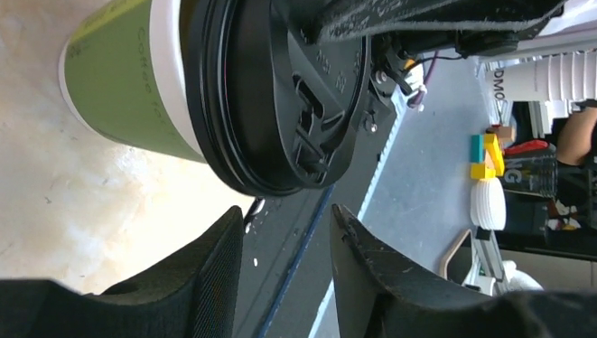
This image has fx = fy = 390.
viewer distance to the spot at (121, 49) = 4.8 inches
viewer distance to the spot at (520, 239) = 167.4 inches
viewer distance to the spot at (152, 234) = 8.5 inches
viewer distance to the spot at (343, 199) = 14.5 inches
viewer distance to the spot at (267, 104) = 4.1 inches
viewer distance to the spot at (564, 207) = 199.4 inches
